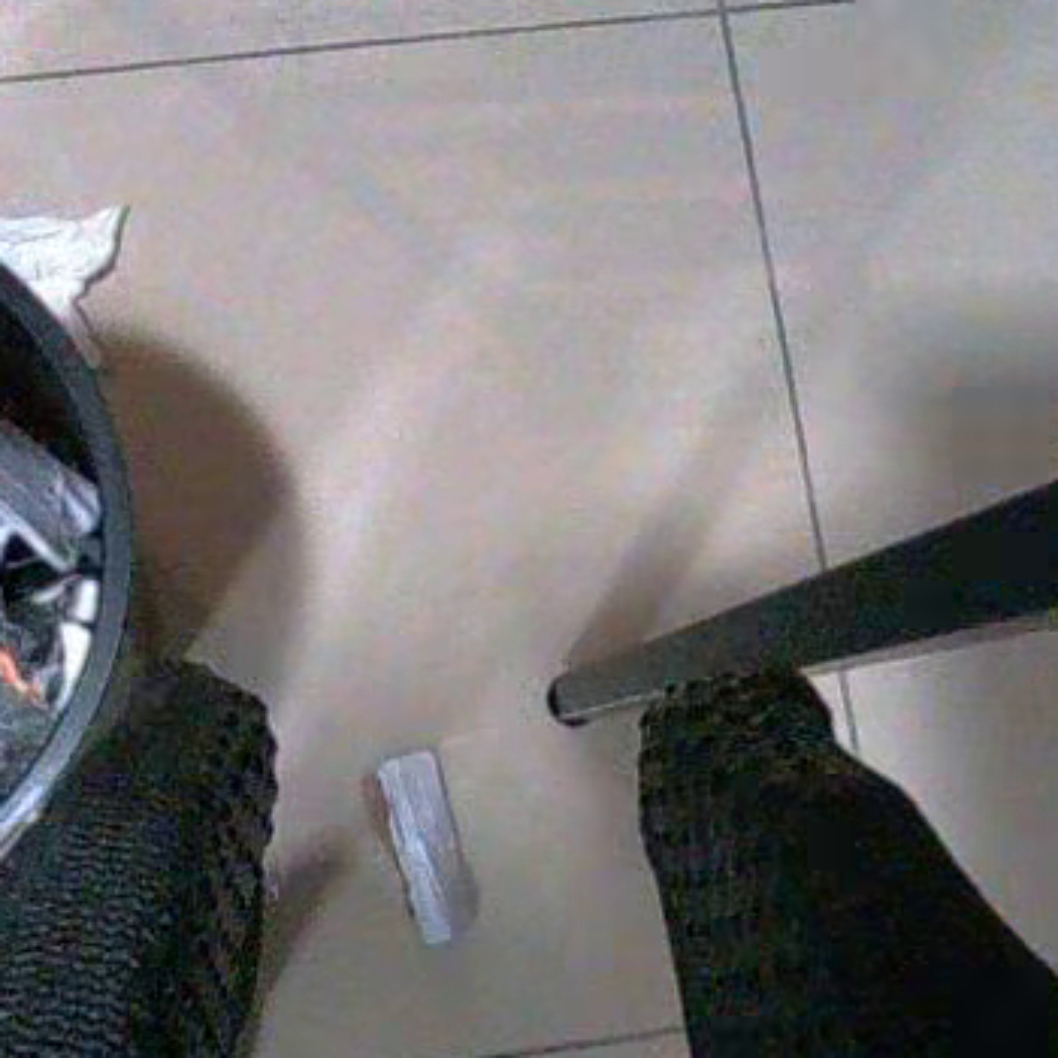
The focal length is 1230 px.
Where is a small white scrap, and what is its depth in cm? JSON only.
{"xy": [442, 893], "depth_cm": 59.5}
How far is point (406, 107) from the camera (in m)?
0.652
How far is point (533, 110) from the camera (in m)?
0.655
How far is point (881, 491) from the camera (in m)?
0.639
